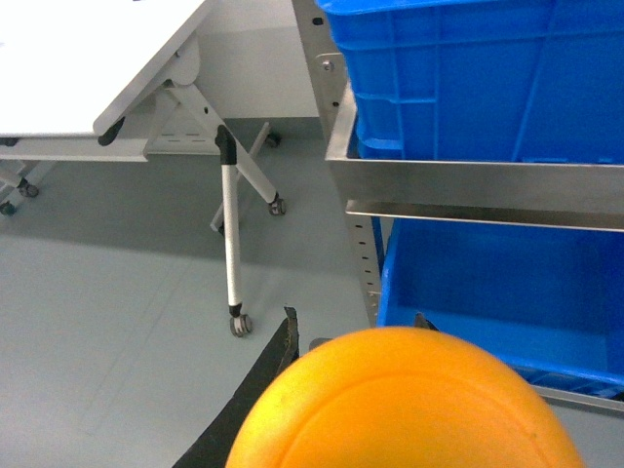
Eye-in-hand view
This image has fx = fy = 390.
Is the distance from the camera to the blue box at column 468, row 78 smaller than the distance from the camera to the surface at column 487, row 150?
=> yes
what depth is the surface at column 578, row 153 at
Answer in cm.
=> About 31.7 cm.
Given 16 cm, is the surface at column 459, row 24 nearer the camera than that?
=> no
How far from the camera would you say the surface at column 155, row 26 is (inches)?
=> Roughly 30.4 in from the viewpoint.
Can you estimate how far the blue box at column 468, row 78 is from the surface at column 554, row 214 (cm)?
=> Estimated: 18.0 cm.
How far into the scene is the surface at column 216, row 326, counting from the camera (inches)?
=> Approximately 45.7 in.
